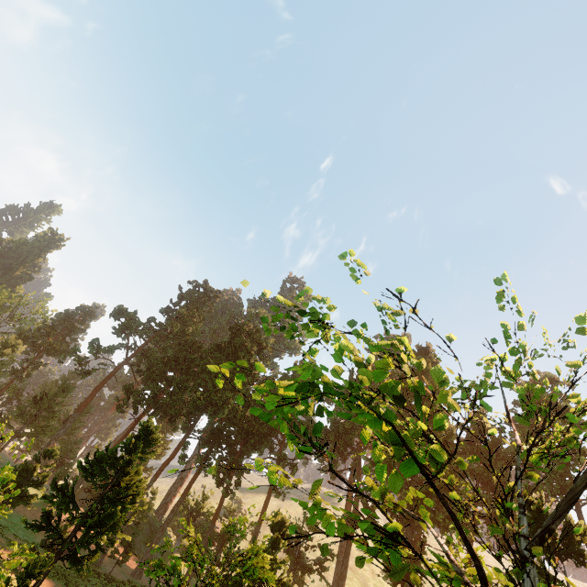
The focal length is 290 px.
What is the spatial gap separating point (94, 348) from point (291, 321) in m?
42.3

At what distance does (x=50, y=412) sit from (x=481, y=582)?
5262 centimetres

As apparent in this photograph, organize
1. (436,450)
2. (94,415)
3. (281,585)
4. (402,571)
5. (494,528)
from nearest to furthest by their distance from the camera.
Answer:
(436,450) → (402,571) → (494,528) → (281,585) → (94,415)

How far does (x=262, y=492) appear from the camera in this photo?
7744 cm

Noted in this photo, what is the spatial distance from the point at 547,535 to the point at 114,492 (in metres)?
18.8

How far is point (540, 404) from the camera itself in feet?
16.4

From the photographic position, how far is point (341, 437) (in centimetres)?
3562

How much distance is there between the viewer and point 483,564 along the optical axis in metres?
8.02

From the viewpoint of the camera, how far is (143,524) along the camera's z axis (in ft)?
130

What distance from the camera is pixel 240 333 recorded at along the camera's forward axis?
143 feet

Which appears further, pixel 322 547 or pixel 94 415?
pixel 94 415

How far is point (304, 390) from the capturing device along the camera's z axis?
465 centimetres

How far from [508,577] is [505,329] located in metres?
4.75

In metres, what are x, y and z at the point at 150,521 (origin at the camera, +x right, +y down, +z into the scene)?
(-19.56, 31.26, 40.25)

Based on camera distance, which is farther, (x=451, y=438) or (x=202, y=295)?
(x=202, y=295)

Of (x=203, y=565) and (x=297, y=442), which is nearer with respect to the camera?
(x=297, y=442)

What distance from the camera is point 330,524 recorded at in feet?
18.2

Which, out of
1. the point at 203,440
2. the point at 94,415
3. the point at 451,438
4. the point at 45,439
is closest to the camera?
the point at 451,438

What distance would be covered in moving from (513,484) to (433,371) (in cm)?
270

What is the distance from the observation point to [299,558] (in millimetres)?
29562

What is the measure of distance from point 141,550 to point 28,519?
1437 cm

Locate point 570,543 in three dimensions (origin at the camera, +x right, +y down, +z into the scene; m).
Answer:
(11.78, 10.64, 12.50)

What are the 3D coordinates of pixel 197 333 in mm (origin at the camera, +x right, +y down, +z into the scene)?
(-16053, 6682, 49156)
